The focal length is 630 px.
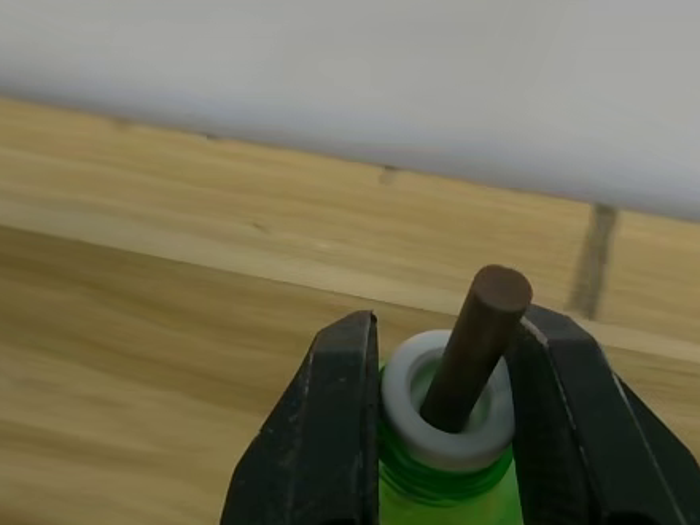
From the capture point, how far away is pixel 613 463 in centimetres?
6.2

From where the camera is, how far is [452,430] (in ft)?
0.279

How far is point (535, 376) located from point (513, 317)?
0.014 m

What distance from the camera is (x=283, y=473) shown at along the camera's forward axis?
6.5cm

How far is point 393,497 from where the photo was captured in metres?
0.089

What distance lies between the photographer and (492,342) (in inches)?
2.84

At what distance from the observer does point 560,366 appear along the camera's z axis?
0.240 feet

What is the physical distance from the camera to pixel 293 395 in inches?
2.89

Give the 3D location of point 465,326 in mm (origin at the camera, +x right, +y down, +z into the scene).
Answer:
(14, 8, 73)

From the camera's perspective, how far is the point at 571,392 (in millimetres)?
70

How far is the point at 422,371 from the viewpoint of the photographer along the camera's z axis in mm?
88

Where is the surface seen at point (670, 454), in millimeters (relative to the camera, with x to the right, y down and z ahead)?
(34, 20, 63)

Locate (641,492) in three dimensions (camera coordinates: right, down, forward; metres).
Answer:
(0.029, 0.023, 0.060)
